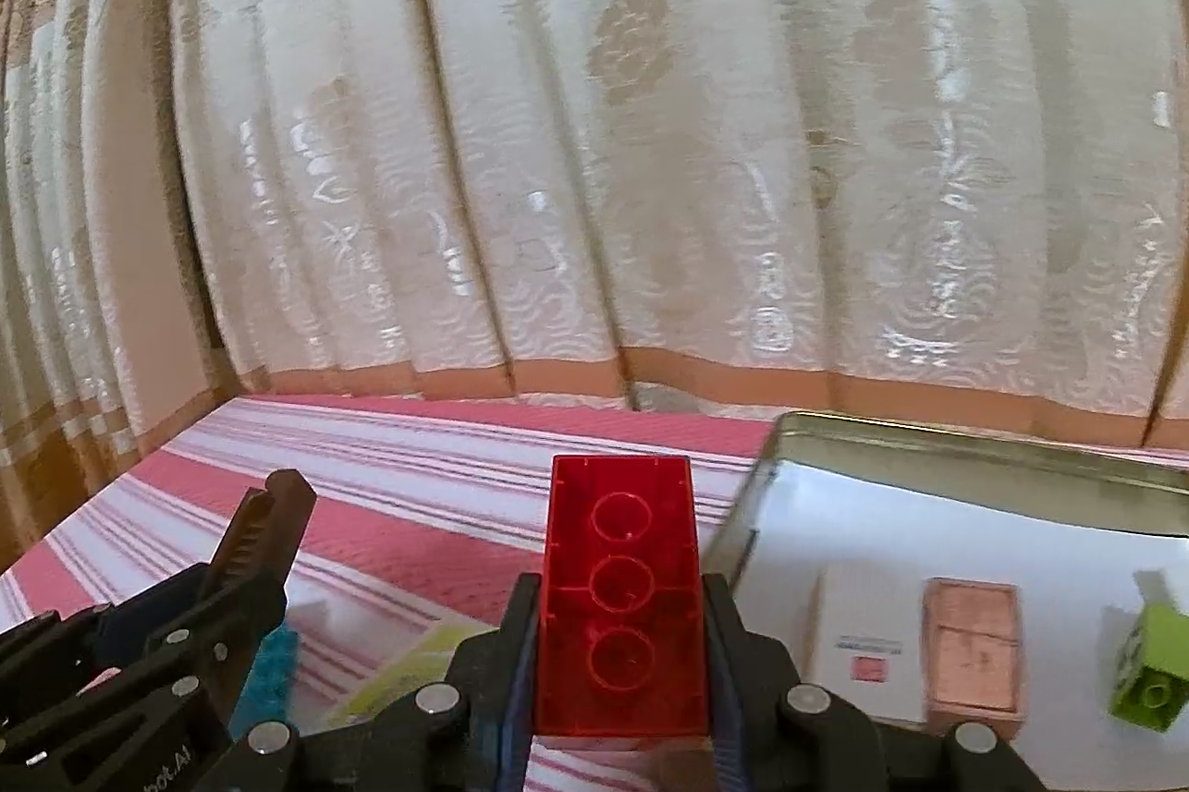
Query: Give me the range from the camera to the copper-coloured block.
Result: Estimated at 6.7 inches.
Query: The comb — depth?
Result: The depth is 6.5 inches.
Query: Ignore everything else; how wide is the translucent red brick?
Result: It measures about 1.3 inches.
Query: depth of the white box
Result: I'd say 7.0 inches.
